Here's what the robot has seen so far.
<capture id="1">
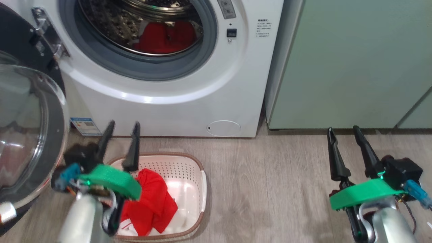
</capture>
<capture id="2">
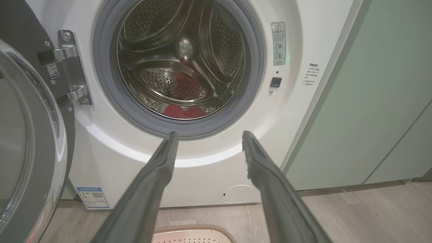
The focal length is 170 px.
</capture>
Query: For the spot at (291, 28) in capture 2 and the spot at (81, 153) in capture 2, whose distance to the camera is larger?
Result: The spot at (81, 153) in capture 2.
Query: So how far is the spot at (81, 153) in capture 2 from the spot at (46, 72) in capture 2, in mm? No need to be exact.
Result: ~219 mm.
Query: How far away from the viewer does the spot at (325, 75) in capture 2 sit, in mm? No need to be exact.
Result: ~373 mm.
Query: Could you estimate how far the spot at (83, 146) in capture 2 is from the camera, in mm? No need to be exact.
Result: ~378 mm.
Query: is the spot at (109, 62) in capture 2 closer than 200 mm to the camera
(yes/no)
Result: No.
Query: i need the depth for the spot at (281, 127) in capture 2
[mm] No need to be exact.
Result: ~422 mm.
